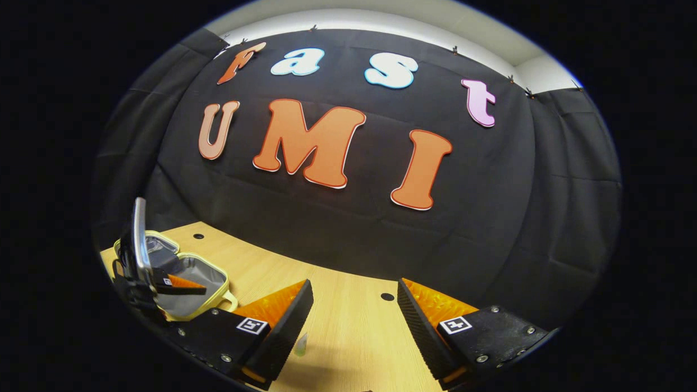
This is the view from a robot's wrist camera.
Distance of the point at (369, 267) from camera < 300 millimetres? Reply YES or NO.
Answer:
NO.
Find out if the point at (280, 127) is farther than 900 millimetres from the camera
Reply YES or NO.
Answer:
NO.
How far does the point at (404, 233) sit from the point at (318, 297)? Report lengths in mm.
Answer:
391
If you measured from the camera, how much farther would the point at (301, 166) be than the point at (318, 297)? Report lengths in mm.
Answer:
112
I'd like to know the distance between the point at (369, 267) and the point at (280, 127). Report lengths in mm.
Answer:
694
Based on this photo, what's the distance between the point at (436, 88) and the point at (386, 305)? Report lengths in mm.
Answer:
922
